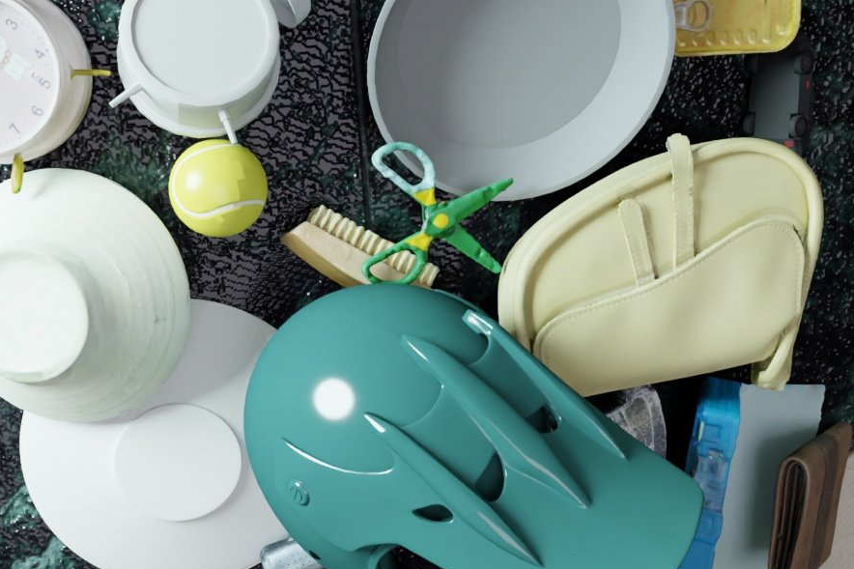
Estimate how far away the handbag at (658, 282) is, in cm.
62.0
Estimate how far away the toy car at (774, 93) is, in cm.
64.6
